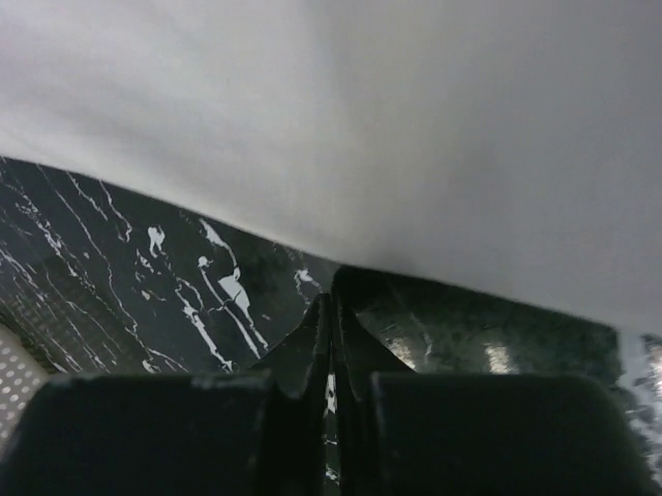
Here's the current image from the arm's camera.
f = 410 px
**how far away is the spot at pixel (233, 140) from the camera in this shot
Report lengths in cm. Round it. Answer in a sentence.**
The z-distance from the camera to the spot at pixel (233, 140) is 14 centimetres.

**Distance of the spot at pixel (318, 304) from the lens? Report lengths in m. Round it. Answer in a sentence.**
The spot at pixel (318, 304) sits 0.14 metres from the camera.

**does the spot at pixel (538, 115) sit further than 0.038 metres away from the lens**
yes

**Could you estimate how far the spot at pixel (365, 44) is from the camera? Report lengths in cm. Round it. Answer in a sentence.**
Relative to the camera, the spot at pixel (365, 44) sits at a depth of 10 centimetres.

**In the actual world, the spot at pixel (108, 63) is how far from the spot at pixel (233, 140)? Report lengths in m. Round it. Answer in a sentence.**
distance from the spot at pixel (108, 63) to the spot at pixel (233, 140) is roughly 0.06 metres

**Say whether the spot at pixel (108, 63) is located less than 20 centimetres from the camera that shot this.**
yes

